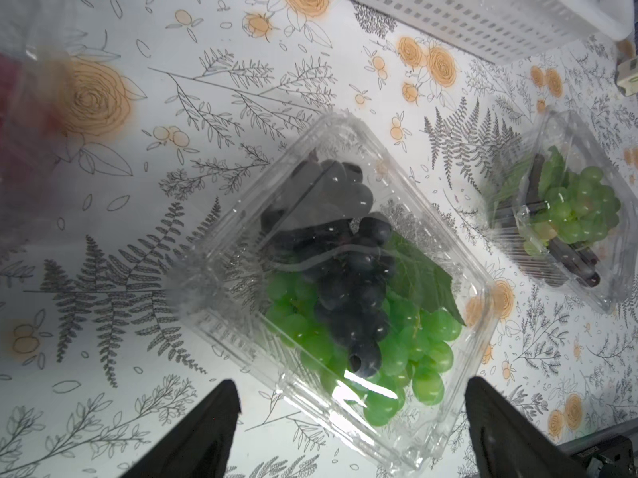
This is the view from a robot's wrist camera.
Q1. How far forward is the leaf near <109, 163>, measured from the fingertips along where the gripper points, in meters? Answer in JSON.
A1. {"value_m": 0.092}

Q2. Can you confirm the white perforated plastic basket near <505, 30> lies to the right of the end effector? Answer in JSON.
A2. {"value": true}

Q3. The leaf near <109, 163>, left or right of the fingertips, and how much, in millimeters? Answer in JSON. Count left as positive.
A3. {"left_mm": 136}

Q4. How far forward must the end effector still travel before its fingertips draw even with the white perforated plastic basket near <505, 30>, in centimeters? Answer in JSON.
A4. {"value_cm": 24.2}

